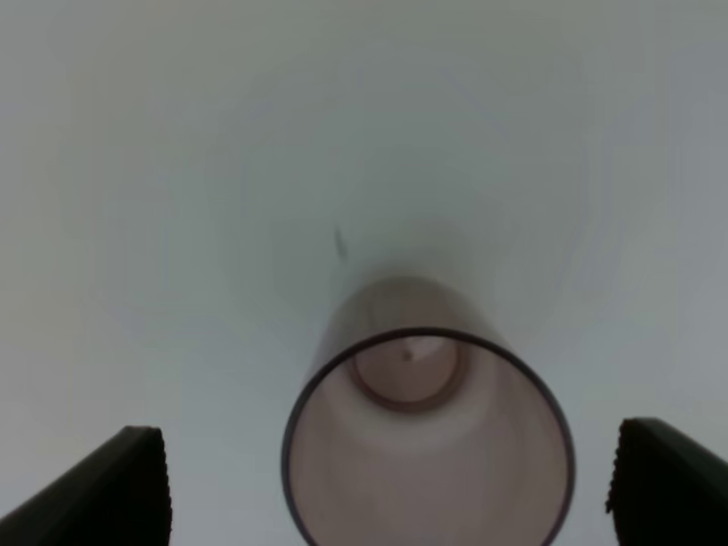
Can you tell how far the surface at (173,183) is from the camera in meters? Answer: 0.249
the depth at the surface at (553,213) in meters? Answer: 0.251
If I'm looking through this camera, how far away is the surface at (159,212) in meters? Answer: 0.251
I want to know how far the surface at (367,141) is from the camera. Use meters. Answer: 0.246
